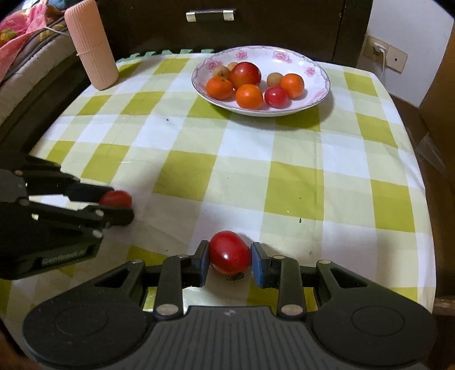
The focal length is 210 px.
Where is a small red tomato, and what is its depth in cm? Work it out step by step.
Position in the image: (229, 255)
Opposite edges: (213, 236), (243, 271)
Size in the image = sqrt((243 - 213)^2 + (271 - 236)^2) = 46 px
Actual size: about 3.1 cm
Depth = focal length * actual size / size in the image = 210 * 3.1 / 46 = 14.2 cm
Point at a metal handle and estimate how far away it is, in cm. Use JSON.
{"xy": [193, 17], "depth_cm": 27.8}
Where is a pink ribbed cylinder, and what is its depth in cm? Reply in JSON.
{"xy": [105, 77], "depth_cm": 29.7}
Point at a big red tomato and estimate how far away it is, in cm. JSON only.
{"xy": [245, 73], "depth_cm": 23.2}
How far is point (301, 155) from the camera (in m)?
0.21
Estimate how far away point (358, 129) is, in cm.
22.8
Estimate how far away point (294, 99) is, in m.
0.25
